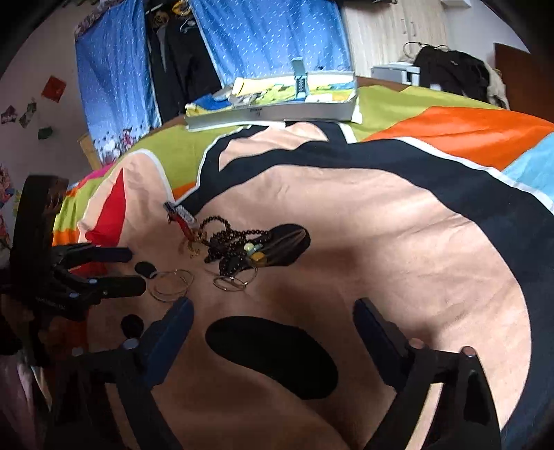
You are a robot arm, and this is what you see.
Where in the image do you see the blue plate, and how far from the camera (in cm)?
I can't find the blue plate in this picture.

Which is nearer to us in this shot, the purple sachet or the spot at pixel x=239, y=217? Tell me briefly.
I can't answer that: there isn't a purple sachet in the photo.

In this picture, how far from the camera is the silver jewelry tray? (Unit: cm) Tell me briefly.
31.1cm from the camera.

